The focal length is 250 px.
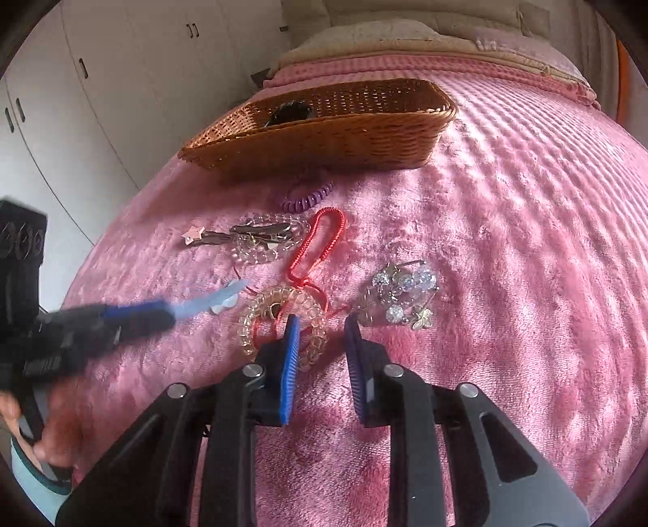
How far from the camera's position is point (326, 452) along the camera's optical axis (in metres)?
0.09

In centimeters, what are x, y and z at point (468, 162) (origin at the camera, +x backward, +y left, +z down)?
(-19.9, -14.2, -9.8)

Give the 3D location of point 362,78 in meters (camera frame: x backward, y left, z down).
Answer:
(-0.577, -0.115, -0.538)

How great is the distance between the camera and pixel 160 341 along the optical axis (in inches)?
5.71

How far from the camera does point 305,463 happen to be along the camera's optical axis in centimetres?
8.6

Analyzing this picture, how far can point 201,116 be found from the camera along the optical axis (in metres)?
1.21

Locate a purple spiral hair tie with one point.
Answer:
(308, 198)

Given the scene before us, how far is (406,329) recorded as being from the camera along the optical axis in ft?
0.39

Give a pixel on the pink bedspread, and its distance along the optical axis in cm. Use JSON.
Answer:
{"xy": [506, 211], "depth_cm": 15.2}

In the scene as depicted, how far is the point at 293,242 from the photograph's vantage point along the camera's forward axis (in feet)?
0.58

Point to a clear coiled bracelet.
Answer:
(283, 320)

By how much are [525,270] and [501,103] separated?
0.44 meters

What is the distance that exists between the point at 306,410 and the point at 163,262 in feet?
0.62

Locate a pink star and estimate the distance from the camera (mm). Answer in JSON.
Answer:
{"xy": [192, 235], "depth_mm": 205}

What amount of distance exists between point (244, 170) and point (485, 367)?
0.26 meters

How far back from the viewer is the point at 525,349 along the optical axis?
91 millimetres

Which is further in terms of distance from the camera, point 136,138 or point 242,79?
point 242,79

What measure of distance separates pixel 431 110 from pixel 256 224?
0.17m

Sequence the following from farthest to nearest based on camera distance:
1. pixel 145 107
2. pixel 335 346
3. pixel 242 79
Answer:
pixel 242 79, pixel 145 107, pixel 335 346

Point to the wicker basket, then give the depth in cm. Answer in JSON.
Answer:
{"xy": [324, 142], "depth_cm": 18.9}

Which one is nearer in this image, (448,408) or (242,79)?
(448,408)

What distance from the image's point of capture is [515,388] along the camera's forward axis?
8.1 centimetres
